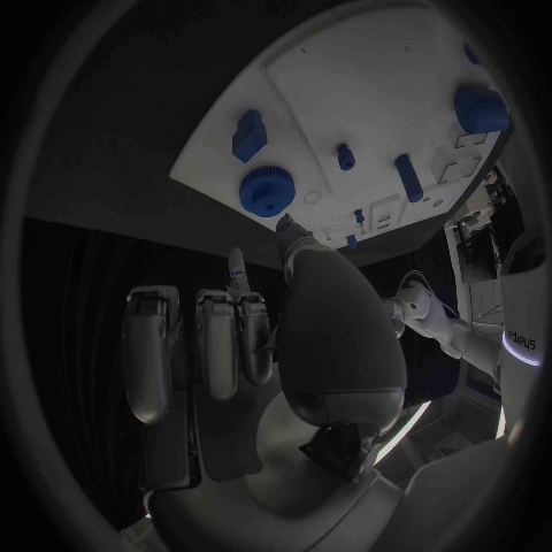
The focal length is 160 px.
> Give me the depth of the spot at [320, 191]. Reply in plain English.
I'd say 17.6 cm.
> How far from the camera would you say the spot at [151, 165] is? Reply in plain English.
10.3 cm, roughly.
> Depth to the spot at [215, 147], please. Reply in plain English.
Close to 10.5 cm.
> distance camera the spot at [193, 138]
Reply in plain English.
9.3 cm, roughly.
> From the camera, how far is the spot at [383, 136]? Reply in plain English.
8.7 cm from the camera.
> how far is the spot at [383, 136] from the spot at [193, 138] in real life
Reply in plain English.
Straight line: 15.2 cm.
